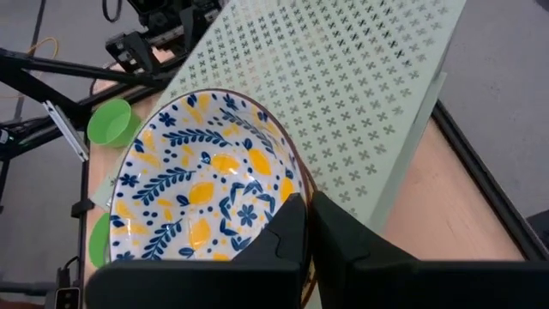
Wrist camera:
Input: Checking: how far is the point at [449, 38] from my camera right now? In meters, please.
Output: 0.214
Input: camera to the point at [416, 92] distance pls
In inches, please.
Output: 8.0
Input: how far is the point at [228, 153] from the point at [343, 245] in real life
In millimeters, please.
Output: 116
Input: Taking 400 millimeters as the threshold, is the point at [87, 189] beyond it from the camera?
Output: yes
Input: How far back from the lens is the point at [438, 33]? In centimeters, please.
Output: 21.7
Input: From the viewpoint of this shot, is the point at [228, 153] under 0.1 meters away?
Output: no
